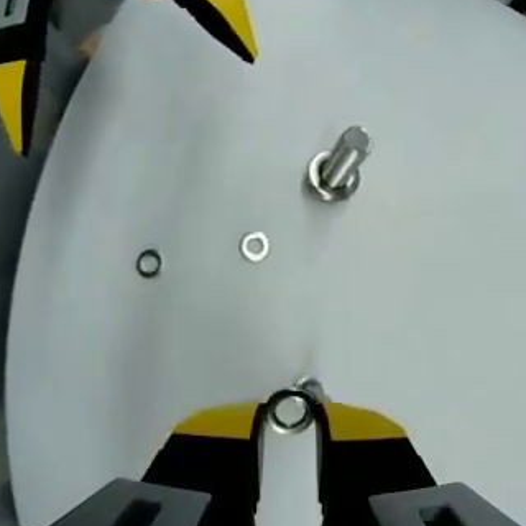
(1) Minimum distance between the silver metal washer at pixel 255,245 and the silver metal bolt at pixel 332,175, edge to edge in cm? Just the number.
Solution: 4.3
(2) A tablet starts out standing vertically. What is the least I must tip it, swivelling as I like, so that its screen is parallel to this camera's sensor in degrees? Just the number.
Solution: 80
